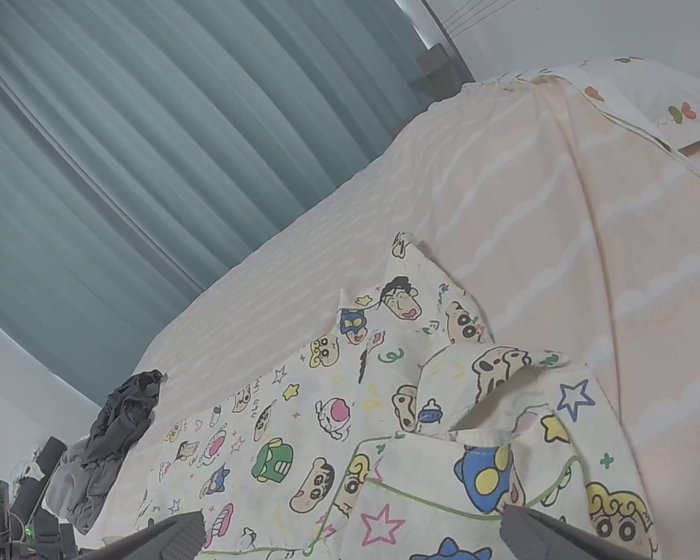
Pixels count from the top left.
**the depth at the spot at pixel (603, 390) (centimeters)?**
It's 14.8 centimeters away.

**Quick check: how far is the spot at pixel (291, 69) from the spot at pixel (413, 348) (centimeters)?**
Roughly 155.3 centimeters.

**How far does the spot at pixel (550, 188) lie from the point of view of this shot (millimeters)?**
Approximately 268 millimeters.

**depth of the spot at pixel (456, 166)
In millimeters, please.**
Roughly 398 millimeters.

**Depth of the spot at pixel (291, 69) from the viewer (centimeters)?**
The camera is 138.3 centimeters from the spot at pixel (291, 69).

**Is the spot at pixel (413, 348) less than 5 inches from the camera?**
Nope.

